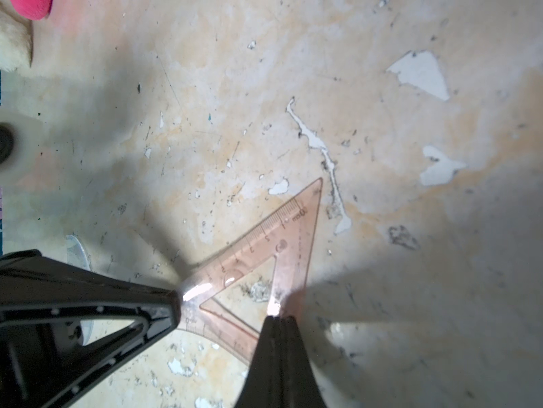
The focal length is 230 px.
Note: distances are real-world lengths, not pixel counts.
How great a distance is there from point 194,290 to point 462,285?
0.390 ft

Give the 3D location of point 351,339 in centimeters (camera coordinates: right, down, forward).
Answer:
(2.9, 4.6, 8.3)

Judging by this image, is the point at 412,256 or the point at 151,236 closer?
the point at 412,256

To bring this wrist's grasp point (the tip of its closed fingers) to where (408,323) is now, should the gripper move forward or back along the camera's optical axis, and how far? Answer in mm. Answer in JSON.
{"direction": "back", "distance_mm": 22}

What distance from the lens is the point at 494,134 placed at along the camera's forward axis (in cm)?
6.2

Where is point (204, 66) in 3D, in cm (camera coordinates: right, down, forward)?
(-3.6, -6.8, 12.1)

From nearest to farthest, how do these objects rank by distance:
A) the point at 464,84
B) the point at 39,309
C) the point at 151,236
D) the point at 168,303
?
the point at 464,84 < the point at 39,309 < the point at 168,303 < the point at 151,236

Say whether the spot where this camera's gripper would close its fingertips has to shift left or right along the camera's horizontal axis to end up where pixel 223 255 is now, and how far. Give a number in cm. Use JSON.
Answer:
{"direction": "left", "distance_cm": 2.8}

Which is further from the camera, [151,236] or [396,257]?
[151,236]

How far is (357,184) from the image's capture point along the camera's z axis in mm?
81

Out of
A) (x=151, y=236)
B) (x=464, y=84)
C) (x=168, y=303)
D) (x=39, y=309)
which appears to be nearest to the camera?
(x=464, y=84)

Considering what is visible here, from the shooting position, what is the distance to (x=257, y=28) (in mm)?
102

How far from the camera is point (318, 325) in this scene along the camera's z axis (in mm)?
90

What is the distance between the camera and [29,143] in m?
0.291

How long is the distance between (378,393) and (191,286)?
0.321ft

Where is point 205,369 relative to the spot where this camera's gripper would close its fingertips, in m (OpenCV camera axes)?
(-0.039, 0.035, 0.030)

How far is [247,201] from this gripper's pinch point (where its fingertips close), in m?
0.053

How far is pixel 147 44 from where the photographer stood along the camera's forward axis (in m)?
0.148

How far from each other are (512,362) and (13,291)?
6.43 inches

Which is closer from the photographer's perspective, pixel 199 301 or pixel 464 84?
pixel 464 84

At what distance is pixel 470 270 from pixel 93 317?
0.138 metres

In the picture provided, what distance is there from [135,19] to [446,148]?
0.650 ft

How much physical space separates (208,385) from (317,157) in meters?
0.125

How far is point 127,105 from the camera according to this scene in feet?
0.533

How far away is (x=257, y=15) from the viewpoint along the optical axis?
0.102m

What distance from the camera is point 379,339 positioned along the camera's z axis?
3.09 inches

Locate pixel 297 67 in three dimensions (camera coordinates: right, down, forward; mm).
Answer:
(11, -52, 92)
